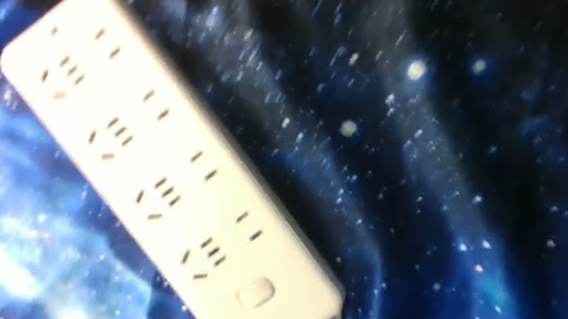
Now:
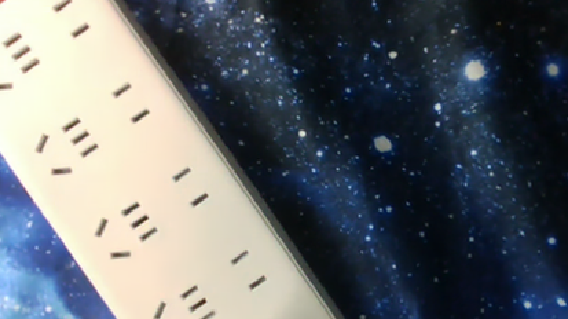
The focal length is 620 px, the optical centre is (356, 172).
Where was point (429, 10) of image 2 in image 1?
[381, 23]
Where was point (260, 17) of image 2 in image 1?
[249, 32]
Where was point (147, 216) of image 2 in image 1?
[173, 187]
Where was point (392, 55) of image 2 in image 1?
[354, 58]
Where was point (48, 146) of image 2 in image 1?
[97, 138]
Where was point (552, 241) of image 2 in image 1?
[479, 199]
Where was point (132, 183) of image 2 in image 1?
[160, 163]
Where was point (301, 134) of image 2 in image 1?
[286, 120]
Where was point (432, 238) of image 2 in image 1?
[388, 199]
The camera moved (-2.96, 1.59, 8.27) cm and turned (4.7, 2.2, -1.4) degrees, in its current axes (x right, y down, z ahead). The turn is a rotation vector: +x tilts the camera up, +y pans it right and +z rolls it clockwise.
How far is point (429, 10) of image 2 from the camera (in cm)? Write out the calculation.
In image 1: (381, 23)
Lens distortion: small
With the camera's turn undone = (381, 23) rotated by (-4.7, -2.2, 1.4) degrees = (360, 76)
Parallax in x = 360 - 429 = -69 px
Pixels from centre = 360 - 356 = 4 px
Depth = (focal length · move right - pixels from centre · move ahead) / parallax = (620 · (-2.96) - 4 · 8.27) / (-69) = (-1835.2 - 33.08) / (-69) = -1868.28 / (-69) = 27.1 cm
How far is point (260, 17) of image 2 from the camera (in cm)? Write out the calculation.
In image 1: (249, 32)
Lens distortion: small
With the camera's turn undone = (249, 32) rotated by (-4.7, -2.2, 1.4) degrees = (229, 81)
Parallax in y = 81 - 17 = 64 px
Pixels from centre = 81 - 172 = -91 px
Depth = (focal length · move down - pixels from centre · move ahead) / parallax = (620 · 1.59 - (-91) · 8.27) / 64 = (985.8 - (-752.57)) / 64 = 1738.37 / 64 = 27.2 cm
